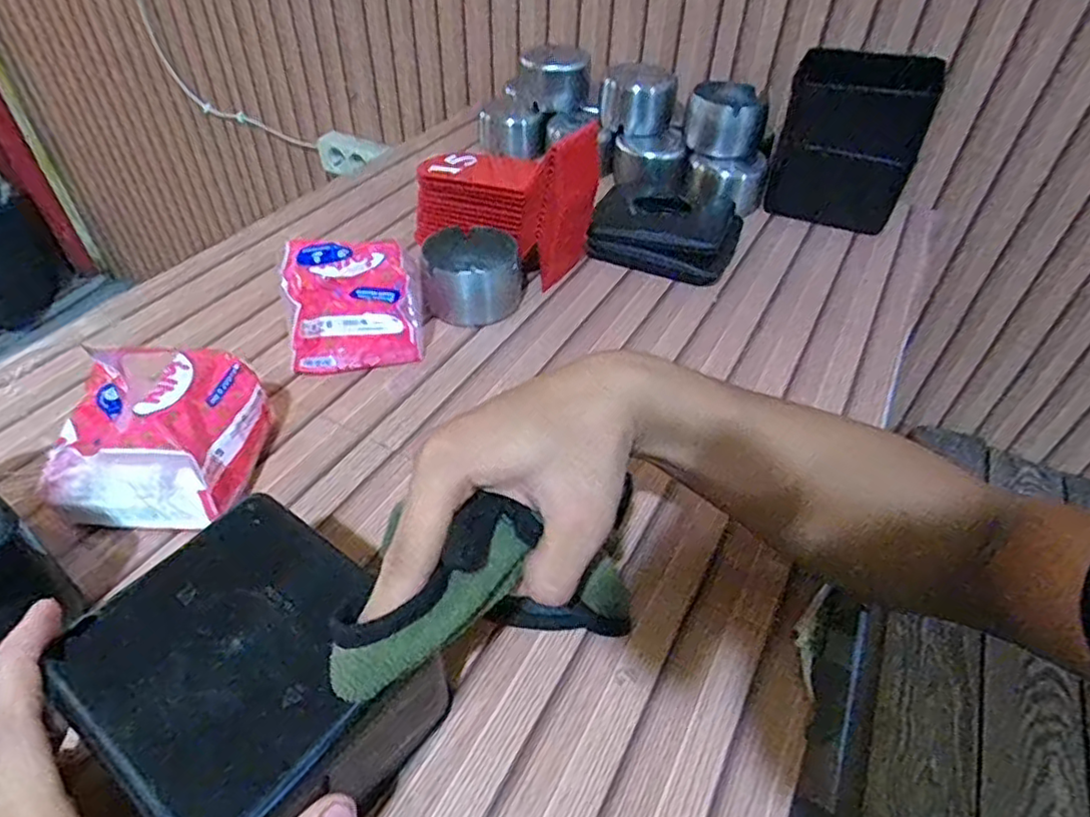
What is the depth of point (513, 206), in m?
0.52
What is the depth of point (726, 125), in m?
0.65
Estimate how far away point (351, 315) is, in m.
0.46
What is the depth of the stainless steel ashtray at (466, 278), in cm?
53.7
